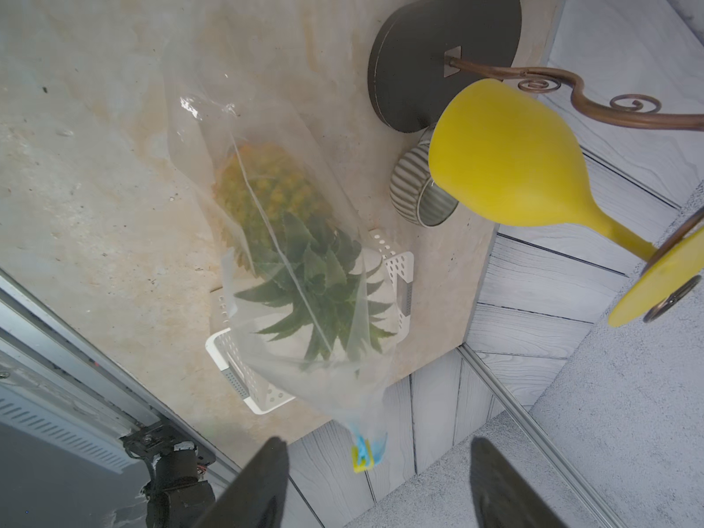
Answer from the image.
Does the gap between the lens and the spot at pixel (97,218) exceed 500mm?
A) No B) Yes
A) No
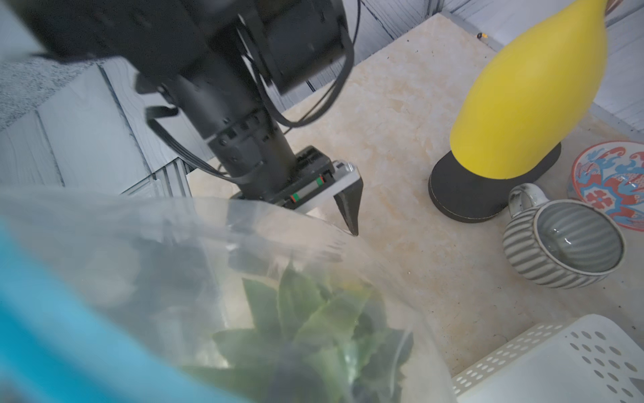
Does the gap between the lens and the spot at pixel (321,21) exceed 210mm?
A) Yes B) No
B) No
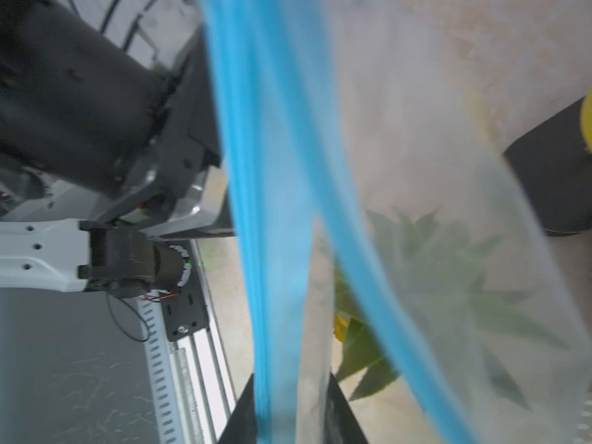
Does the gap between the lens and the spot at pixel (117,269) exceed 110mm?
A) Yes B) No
A) Yes
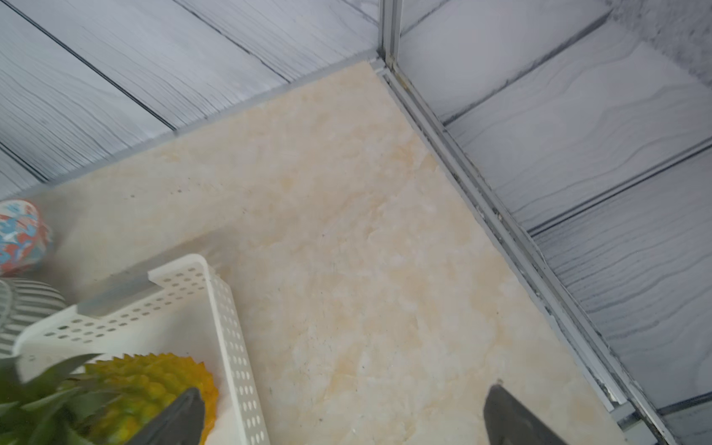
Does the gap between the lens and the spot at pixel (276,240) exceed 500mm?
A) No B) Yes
A) No
